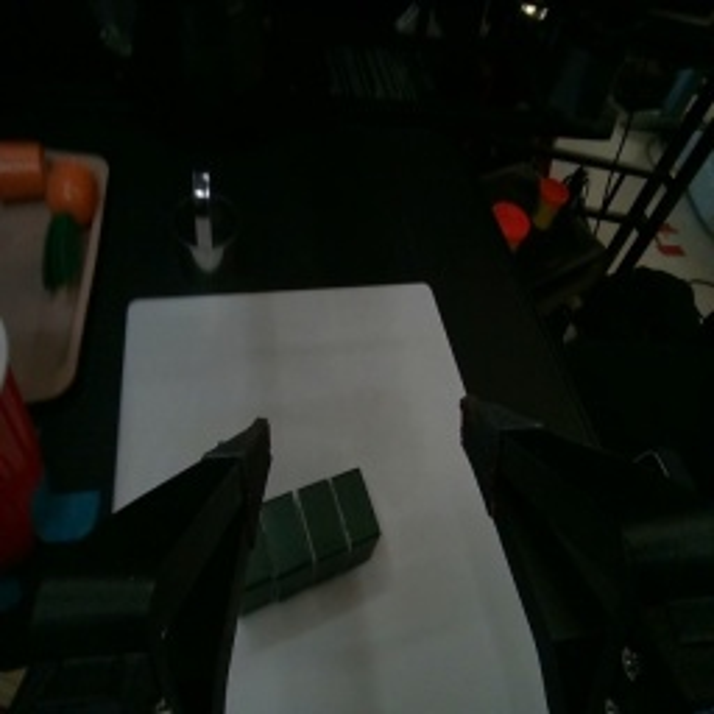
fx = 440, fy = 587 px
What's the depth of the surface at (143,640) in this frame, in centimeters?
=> Somewhere near 6.8 cm.
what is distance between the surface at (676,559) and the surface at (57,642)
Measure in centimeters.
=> I'd say 10.1 cm.
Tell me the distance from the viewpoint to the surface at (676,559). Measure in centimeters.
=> The depth is 7.2 cm.
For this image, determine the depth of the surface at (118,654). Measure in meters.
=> About 0.068 m.
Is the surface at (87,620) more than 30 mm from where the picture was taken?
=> yes
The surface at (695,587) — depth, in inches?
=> The surface at (695,587) sits about 2.8 in away.
